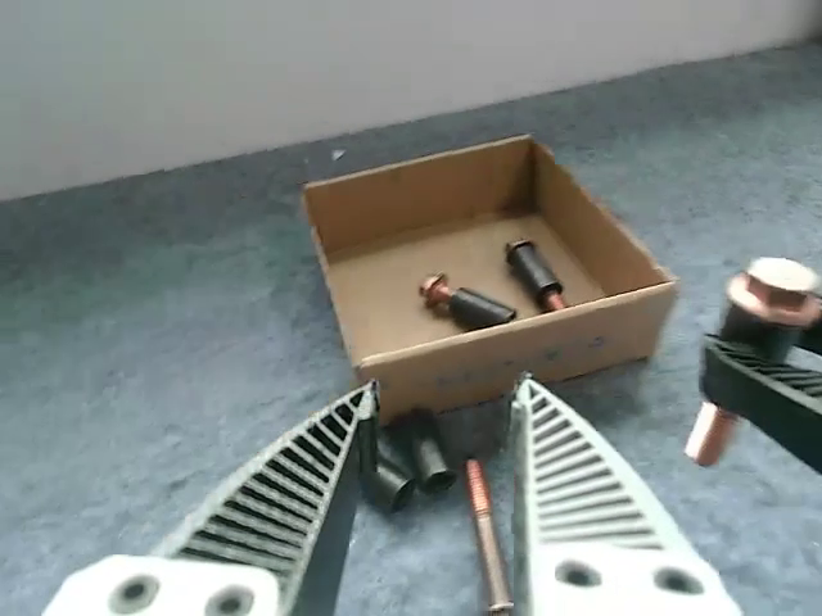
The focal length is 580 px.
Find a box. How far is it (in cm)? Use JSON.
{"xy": [514, 353], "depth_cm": 26.4}
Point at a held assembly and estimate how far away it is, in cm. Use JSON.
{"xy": [764, 309], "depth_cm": 14.1}
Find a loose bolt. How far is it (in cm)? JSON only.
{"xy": [487, 540], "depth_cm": 23.2}
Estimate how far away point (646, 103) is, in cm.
48.5
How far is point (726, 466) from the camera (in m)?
0.26
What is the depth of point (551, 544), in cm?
7.9
